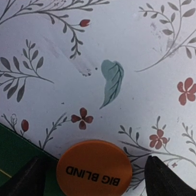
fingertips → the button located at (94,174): 0.6cm
